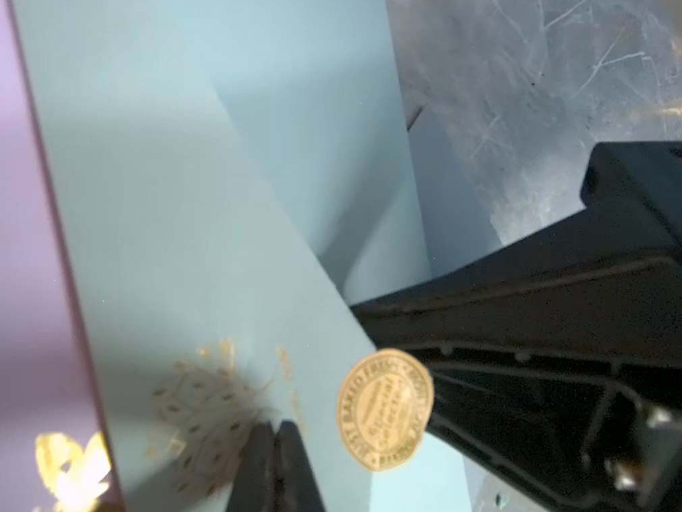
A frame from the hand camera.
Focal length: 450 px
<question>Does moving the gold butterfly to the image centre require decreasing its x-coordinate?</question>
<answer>No</answer>
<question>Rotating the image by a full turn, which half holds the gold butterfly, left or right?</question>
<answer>Left</answer>
